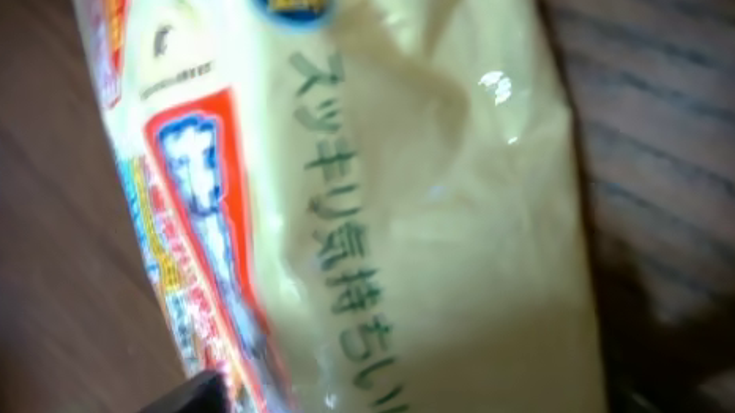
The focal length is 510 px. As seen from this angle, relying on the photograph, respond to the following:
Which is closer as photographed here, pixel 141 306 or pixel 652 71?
pixel 652 71

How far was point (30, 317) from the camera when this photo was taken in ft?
0.987

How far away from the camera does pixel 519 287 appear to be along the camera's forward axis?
2.98 inches

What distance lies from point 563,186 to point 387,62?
3.3 cm

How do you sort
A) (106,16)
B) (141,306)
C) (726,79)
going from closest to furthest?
1. (726,79)
2. (106,16)
3. (141,306)

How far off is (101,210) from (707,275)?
8.06 inches

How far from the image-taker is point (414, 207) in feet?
0.241

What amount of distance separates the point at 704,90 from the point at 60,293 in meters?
0.281

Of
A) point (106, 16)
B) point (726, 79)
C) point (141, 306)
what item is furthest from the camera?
point (141, 306)

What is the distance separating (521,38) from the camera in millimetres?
77

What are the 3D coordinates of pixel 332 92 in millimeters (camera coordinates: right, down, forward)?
(-5, -16, 71)

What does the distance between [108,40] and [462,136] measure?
0.255 feet

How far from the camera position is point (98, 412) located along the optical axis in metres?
0.271

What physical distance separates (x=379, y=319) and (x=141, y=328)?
0.171m

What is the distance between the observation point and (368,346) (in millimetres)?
73

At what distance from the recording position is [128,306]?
215 mm

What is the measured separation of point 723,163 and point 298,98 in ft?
0.206

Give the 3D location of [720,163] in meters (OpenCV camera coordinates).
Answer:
(0.053, -0.007, 0.072)

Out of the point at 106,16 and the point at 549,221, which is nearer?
the point at 549,221

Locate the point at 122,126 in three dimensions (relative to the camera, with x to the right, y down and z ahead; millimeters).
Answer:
(-49, -16, 107)

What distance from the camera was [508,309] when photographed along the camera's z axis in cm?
7.5

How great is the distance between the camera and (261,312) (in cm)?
7.9

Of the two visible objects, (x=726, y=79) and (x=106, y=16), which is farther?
(x=106, y=16)
